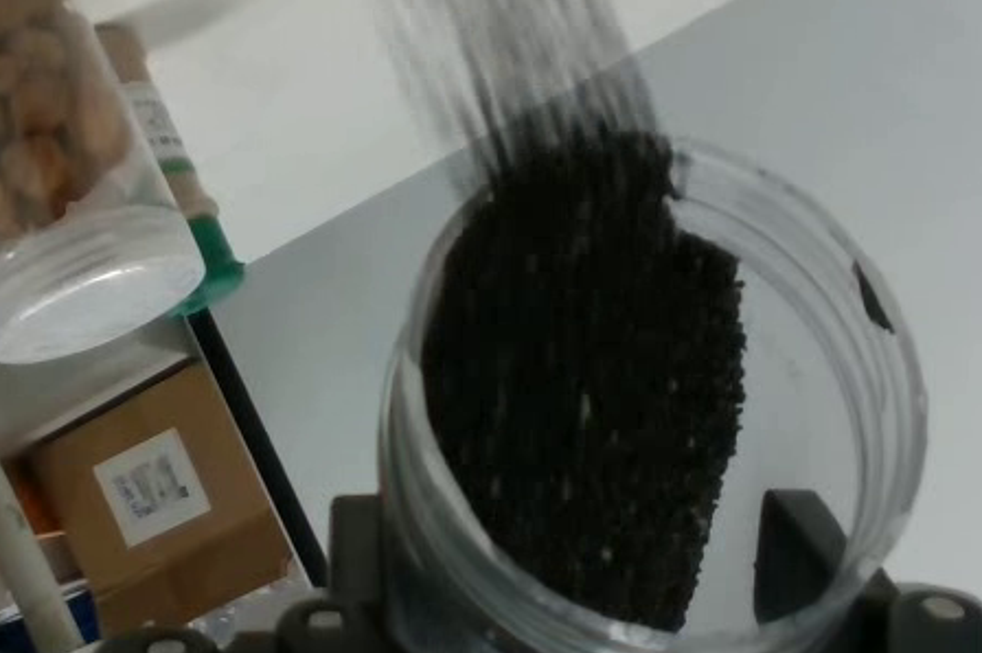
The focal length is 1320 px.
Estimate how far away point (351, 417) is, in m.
0.972
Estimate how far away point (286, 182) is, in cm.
72.1
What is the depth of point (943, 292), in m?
0.837
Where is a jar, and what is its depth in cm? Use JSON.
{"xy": [71, 250], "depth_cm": 34.5}
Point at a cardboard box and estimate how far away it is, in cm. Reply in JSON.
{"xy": [152, 487], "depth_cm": 138.9}
